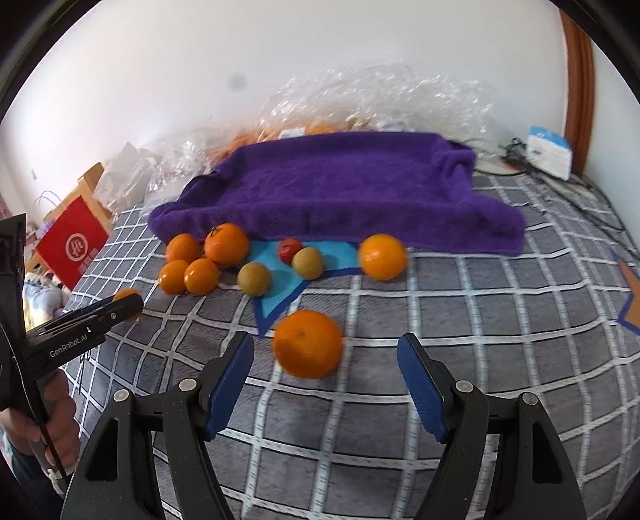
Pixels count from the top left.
[request] What's the camera's distance to the surface at (498, 229)?
Options: 12.9 in | 25.7 in | 6.5 in | 50.9 in
[reply] 6.5 in
[request] What's the camera's distance to the surface at (321, 306)?
Options: 4.3 in | 6.8 in
[reply] 6.8 in
[request] What's the camera's distance to the surface at (287, 389)?
Options: 7.6 in | 5.3 in | 11.0 in | 15.9 in
[reply] 5.3 in
[request] What's the camera's distance to the surface at (389, 345)?
Options: 5.7 in | 4.0 in
[reply] 5.7 in
